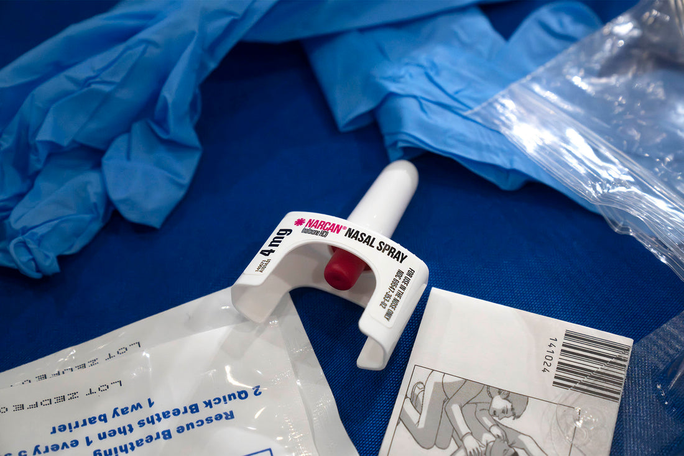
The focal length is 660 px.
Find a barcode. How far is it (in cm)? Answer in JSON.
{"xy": [592, 366], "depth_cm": 15.8}
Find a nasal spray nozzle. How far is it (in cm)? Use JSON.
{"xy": [344, 264], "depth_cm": 15.9}
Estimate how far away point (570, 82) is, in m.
0.211
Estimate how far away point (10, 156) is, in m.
0.186
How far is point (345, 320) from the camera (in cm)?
17.2
